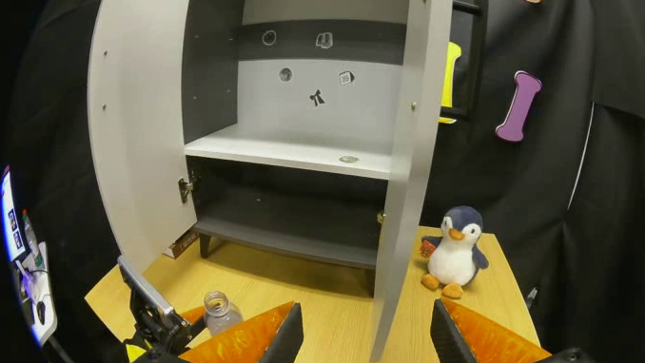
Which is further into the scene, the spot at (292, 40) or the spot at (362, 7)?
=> the spot at (292, 40)
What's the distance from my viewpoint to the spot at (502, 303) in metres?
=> 0.582m
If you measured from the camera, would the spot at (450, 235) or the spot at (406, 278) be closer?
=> the spot at (450, 235)
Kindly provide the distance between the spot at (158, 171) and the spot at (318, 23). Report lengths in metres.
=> 0.534m
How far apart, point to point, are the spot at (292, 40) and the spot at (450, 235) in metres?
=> 0.652m
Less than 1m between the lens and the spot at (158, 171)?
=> yes
